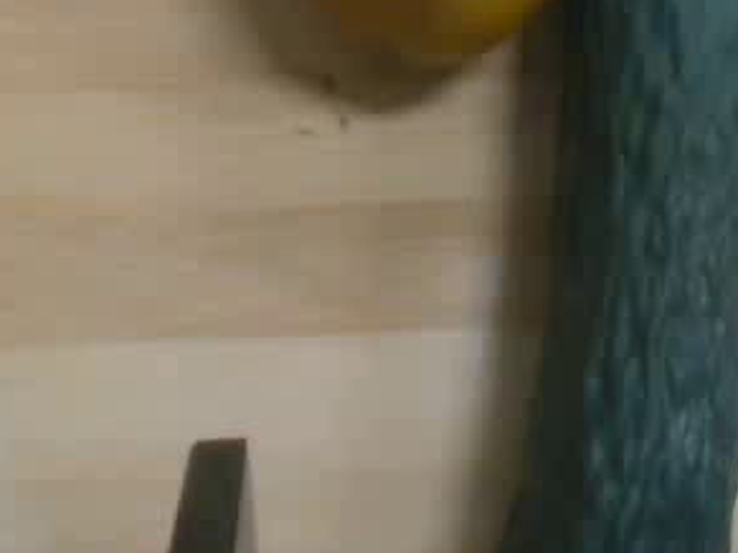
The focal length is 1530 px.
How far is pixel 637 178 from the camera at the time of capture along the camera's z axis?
9.76 inches

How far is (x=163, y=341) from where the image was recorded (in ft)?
0.893

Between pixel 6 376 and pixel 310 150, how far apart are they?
0.068 m

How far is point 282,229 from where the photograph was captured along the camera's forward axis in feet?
0.908

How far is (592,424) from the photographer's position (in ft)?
0.789

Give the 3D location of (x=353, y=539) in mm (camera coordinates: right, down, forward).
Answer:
(-3, 46, 268)

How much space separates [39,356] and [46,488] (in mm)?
23

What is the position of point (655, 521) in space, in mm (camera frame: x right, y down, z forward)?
(43, 37, 236)

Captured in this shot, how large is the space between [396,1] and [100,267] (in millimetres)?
72

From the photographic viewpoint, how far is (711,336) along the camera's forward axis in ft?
0.798

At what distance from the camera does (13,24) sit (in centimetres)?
28.1

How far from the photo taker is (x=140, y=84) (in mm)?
280

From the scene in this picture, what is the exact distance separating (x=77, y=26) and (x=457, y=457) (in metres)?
0.105

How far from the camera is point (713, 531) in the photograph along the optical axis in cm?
23.9

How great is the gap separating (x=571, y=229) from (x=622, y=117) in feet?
0.068

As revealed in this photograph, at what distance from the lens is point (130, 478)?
0.879ft

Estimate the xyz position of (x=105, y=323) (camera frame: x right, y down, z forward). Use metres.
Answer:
(-0.047, 0.008, 0.272)

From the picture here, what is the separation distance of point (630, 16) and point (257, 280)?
80 mm
